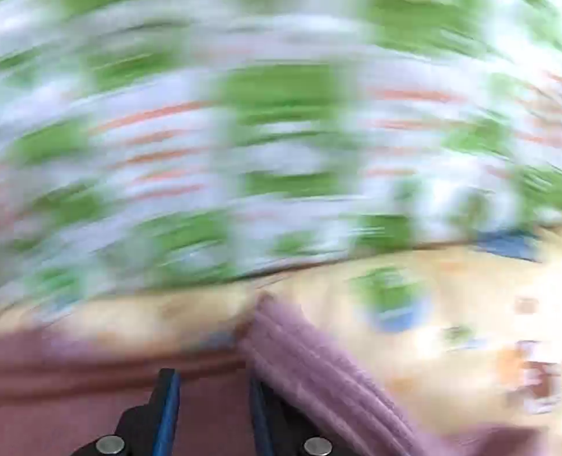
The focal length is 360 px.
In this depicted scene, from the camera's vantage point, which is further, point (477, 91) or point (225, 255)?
point (225, 255)

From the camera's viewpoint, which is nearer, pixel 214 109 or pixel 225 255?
pixel 214 109

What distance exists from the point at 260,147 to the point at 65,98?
0.203ft

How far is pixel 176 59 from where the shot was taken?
0.09 metres

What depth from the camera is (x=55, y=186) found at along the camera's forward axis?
110 millimetres

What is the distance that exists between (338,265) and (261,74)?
0.07 meters

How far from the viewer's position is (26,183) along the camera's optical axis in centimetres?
10.8

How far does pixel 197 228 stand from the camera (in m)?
0.12

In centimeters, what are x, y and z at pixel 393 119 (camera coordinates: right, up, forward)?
(3.3, 3.1, 9.6)

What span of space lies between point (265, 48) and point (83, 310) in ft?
0.44

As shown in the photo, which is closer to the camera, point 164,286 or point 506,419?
point 506,419

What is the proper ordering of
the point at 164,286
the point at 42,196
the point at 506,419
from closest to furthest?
the point at 506,419, the point at 42,196, the point at 164,286

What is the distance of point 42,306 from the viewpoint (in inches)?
5.82

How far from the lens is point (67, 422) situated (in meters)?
0.10

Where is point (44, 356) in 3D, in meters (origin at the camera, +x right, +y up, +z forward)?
(-0.105, -0.055, 0.127)

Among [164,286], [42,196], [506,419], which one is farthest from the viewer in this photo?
[164,286]

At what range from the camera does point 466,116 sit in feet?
0.34

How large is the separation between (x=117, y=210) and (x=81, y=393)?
0.246ft

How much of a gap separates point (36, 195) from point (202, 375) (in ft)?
0.30

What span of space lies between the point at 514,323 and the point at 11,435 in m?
0.21

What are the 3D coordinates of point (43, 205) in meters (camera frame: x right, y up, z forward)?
(-0.089, 0.012, 0.115)

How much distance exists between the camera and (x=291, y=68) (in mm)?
87

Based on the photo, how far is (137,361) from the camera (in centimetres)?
12.3
